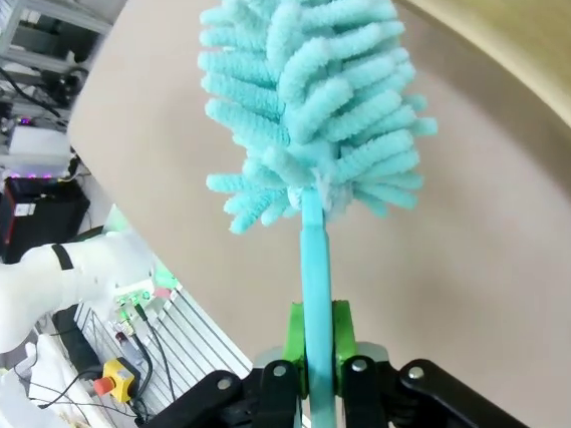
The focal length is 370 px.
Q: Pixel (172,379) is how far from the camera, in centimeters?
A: Roughly 56.4 cm.
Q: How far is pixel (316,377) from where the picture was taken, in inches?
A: 4.4 in or so.
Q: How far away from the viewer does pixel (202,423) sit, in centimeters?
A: About 8.3 cm.
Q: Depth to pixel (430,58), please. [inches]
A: About 12.2 in.
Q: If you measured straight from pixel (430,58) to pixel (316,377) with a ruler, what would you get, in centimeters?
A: Around 31.2 cm.
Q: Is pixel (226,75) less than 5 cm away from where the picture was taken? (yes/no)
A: No
